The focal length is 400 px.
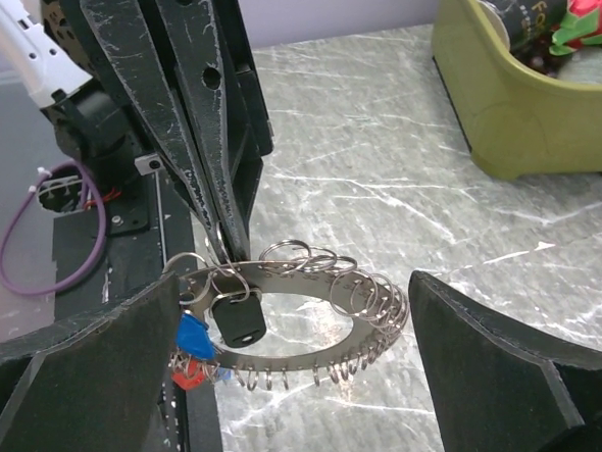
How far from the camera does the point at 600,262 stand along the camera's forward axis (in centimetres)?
47.5

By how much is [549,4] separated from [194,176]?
1.851 feet

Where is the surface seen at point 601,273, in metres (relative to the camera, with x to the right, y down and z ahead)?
(0.358, 0.057, 0.465)

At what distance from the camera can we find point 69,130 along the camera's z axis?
42.7 cm

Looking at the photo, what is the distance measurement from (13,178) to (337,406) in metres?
0.515

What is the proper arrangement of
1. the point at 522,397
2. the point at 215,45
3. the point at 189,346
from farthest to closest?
the point at 189,346 > the point at 215,45 > the point at 522,397

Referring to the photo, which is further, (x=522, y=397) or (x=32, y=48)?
(x=32, y=48)

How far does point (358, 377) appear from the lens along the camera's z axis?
40.0 cm

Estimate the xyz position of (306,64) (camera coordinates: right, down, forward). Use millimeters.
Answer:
(10, -280, 698)

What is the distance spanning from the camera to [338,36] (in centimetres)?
75.0

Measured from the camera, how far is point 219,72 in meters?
0.172

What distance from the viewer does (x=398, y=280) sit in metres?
0.462

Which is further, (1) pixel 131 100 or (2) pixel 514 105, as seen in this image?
(2) pixel 514 105

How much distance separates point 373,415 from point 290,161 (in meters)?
0.342

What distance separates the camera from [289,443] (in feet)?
1.203

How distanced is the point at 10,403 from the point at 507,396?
88 millimetres

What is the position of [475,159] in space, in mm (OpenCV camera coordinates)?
(245, -93, 557)

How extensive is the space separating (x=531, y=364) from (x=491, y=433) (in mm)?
25

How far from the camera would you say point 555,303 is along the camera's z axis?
44.5 cm

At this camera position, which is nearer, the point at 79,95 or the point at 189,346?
the point at 189,346

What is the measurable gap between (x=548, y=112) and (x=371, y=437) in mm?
387

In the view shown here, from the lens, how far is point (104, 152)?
46.9cm

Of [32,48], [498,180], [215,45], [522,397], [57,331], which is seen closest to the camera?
[522,397]
